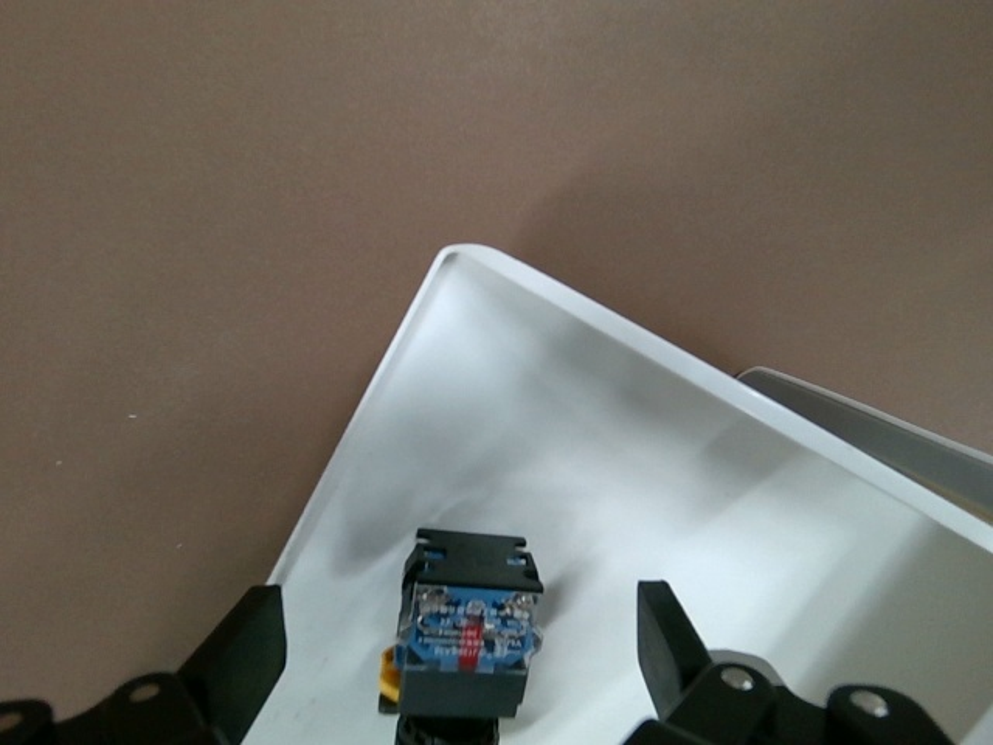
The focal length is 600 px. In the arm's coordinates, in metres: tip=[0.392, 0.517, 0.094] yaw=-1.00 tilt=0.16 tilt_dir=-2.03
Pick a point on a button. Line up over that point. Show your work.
Button: pixel (470, 627)
Going straight down, the gripper lands at: (460, 593)
Error right in the picture ≈ 0.003 m
Error up in the picture ≈ -0.002 m
Picture right, in the arm's axes = (cos(yaw), sin(yaw)) = (cos(-1.00), sin(-1.00)) = (0.540, -0.841)
Picture up, in the arm's axes = (-sin(yaw), cos(yaw)) = (0.841, 0.540)
Move = error right × picture right + error up × picture up = 0.003 × (0.540, -0.841) + (-0.002) × (0.841, 0.540) = (0.000, -0.004) m
New position = tip + move = (0.392, 0.517) + (0.000, -0.004) = (0.392, 0.513) m
Length of the move = √(0.000² + (-0.004)²) = 0.004 m
Lined up before moving (within 0.02 m)? 0.004 < 0.02, so yes
